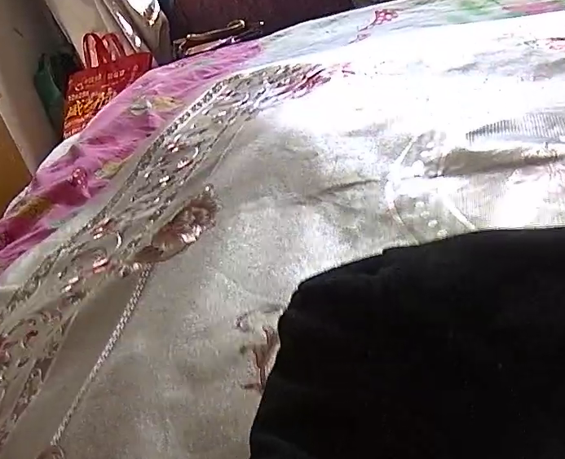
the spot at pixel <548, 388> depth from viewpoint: 15.8 cm
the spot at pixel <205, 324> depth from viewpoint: 30.8 cm
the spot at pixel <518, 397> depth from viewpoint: 15.8 cm
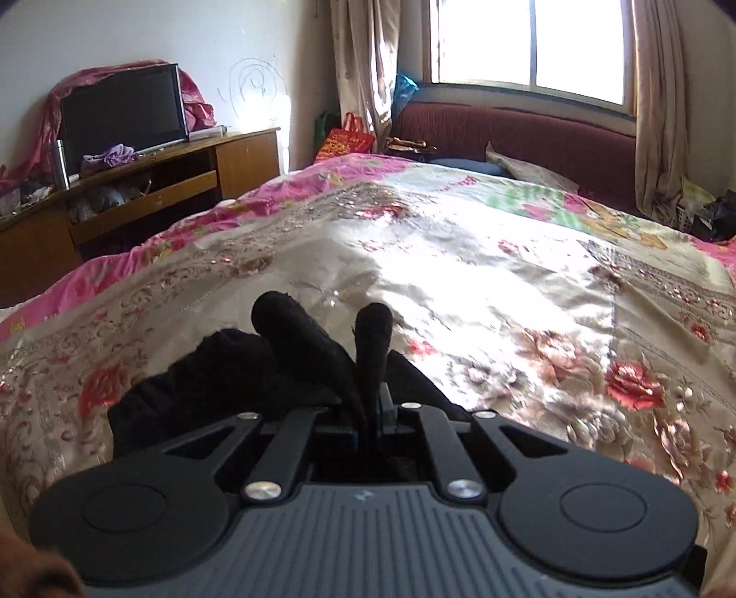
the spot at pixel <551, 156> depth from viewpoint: 165.6 cm
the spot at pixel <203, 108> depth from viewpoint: 138.0 cm
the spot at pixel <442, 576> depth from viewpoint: 3.6 cm
